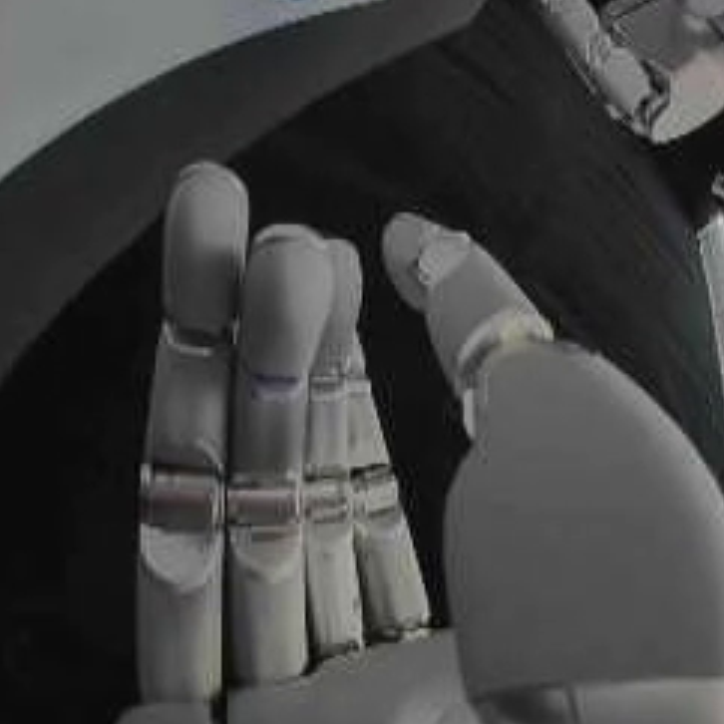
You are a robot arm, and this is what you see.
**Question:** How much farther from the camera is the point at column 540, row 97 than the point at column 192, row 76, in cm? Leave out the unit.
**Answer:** 126.5

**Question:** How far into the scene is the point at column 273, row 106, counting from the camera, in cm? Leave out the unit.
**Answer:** 31.1

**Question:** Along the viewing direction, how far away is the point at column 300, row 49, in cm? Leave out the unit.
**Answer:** 28.4

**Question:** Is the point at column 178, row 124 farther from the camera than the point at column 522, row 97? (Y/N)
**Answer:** N

